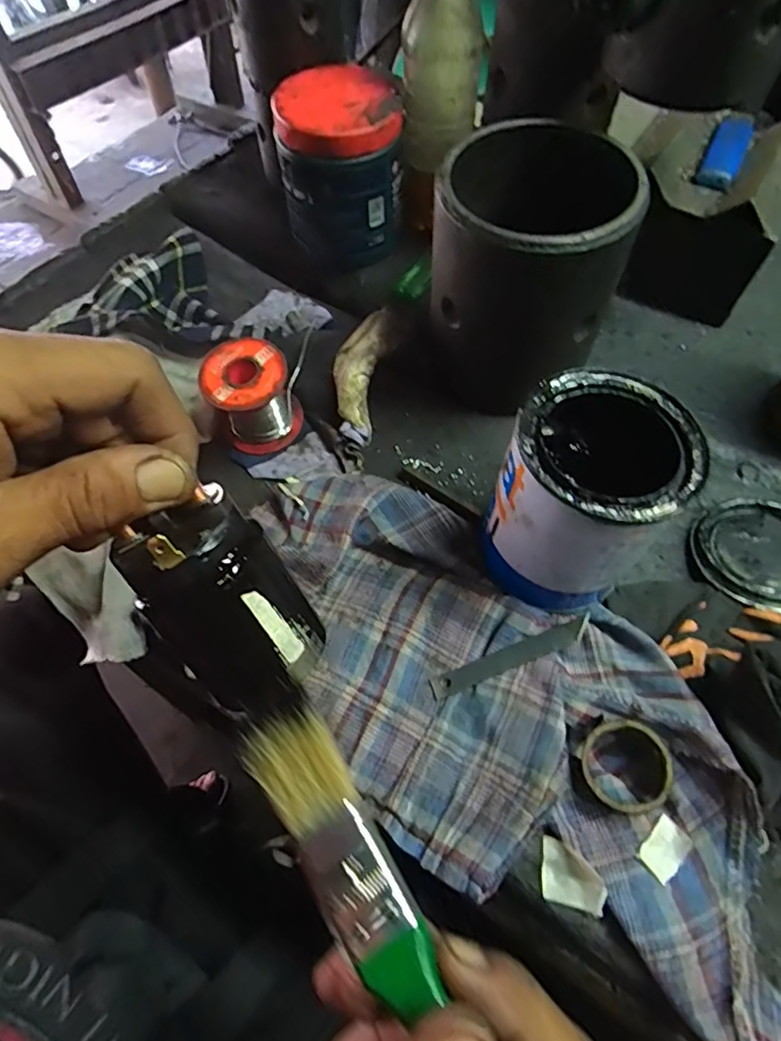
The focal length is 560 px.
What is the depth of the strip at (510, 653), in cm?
29.9
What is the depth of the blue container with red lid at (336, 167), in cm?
43.2
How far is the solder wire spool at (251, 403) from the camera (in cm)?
36.3
